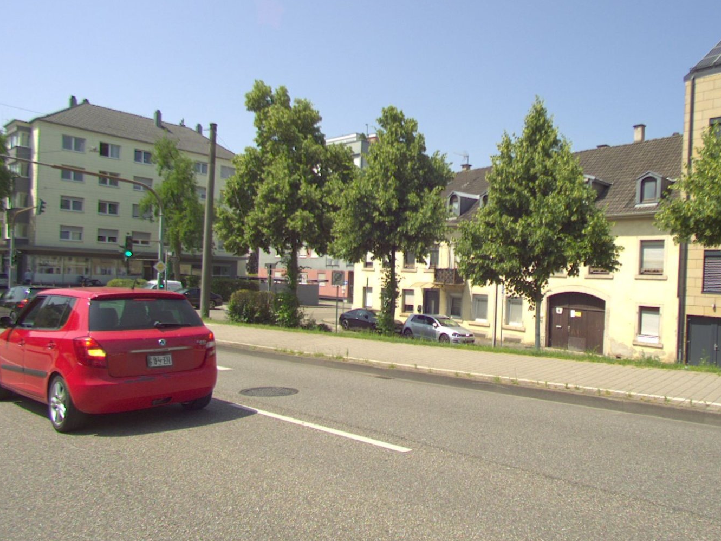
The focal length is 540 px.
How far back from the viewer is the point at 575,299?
84.9ft

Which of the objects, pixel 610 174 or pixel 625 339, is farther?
pixel 610 174

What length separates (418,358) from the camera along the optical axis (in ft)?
38.0

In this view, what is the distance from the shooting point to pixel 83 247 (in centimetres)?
5610

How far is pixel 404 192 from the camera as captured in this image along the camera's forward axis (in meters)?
21.1

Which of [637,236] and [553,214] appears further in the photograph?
[637,236]

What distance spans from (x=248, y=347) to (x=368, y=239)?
1414 centimetres

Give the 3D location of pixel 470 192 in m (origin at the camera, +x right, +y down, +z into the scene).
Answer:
(7.37, -5.02, 35.52)

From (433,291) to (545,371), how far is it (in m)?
23.5

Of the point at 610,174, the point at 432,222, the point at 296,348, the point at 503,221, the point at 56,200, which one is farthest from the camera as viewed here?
the point at 56,200

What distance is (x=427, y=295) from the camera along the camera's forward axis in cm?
3378

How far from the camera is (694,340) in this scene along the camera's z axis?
21.6 metres

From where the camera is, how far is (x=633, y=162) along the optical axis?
2770 cm

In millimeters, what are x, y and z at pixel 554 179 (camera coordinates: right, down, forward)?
(5594, -2534, 15161)

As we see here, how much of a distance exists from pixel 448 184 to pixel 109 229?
152 ft

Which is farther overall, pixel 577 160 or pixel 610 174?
pixel 610 174

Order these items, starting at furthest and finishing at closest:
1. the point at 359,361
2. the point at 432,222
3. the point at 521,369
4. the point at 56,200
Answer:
1. the point at 56,200
2. the point at 432,222
3. the point at 359,361
4. the point at 521,369

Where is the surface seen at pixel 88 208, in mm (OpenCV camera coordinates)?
(-26836, -5992, 56349)

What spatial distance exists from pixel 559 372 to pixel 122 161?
57891 mm

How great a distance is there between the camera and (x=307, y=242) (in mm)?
24291

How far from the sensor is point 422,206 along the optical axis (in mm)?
21594

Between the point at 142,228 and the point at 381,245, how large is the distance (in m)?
46.6

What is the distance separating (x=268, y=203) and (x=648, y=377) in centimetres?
1893
